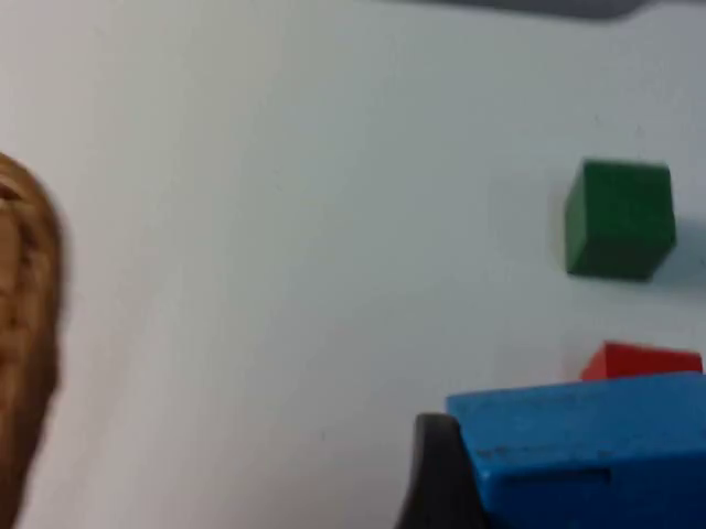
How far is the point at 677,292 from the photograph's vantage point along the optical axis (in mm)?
410

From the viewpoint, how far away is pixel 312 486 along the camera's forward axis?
372 mm

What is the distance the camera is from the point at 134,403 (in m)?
0.393

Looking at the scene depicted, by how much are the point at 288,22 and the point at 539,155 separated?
8.17 inches

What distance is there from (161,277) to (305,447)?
14.1 cm

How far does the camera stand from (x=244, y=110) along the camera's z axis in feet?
1.539

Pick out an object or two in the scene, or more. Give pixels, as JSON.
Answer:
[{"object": "blue cube", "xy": [579, 446]}]

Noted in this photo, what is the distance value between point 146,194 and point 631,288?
0.314 m

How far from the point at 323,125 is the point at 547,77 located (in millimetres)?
160

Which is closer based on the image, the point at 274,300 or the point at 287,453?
the point at 287,453

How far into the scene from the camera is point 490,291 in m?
0.414

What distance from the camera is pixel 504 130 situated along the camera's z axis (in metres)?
0.458

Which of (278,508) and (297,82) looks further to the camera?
(297,82)

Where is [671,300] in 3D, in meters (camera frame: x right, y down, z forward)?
(0.192, 0.010, 0.409)

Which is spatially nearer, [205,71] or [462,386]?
[462,386]

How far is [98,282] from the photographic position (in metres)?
0.422

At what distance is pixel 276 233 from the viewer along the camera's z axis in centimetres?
43.3

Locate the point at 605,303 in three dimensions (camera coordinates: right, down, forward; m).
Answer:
(0.153, 0.012, 0.409)
